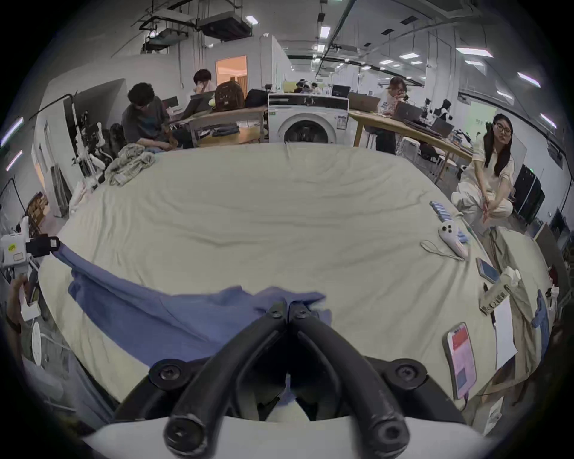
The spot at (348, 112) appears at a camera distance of 96.1cm.
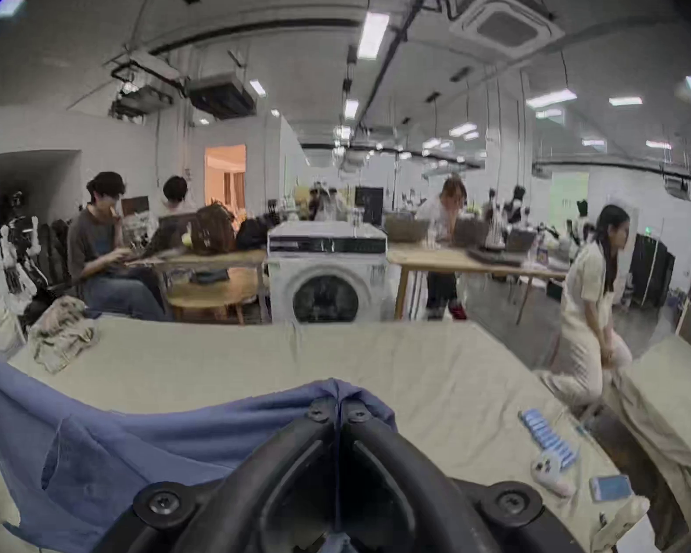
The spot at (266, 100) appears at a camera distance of 574.1cm.
